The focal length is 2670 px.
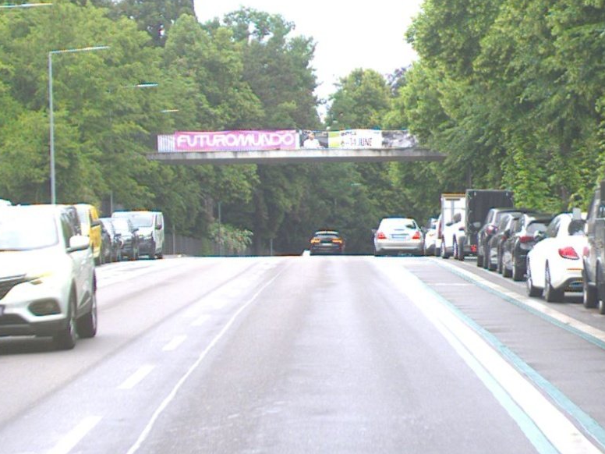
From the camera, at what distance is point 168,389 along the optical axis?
22.2 m

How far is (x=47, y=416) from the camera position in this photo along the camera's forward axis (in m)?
20.1

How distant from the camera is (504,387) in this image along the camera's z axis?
73.3 ft

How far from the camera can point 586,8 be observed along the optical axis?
190 feet

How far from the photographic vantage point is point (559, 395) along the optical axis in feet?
69.5

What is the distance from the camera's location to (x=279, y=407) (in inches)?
795

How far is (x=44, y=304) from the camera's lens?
29571 mm

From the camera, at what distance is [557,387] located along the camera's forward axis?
22.1 m

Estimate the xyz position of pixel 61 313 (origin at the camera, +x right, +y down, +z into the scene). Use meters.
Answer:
(-2.64, 0.95, 29.56)

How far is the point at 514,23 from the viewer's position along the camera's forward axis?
79.6 m
